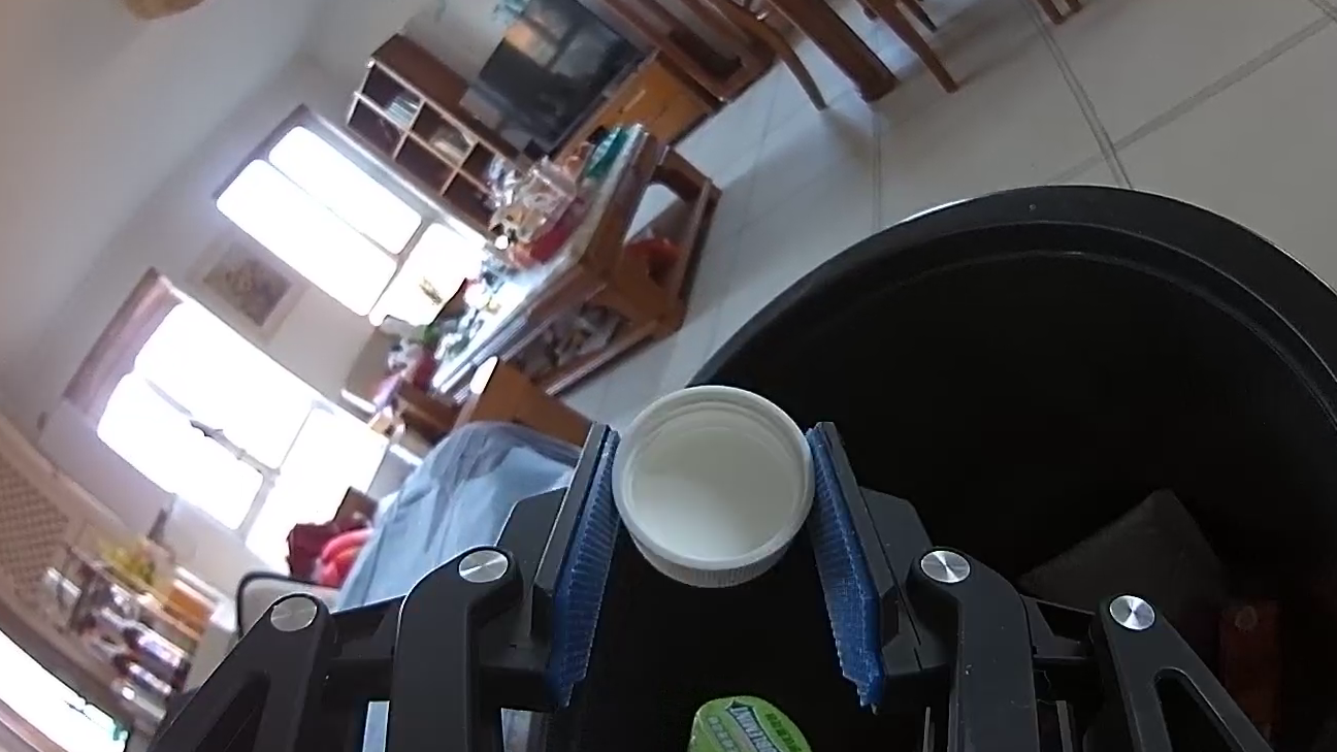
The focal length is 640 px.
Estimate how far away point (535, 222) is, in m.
2.580
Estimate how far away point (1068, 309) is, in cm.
17.9
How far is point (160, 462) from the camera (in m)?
2.588
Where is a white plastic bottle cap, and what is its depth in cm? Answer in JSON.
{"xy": [712, 497], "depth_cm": 11.7}
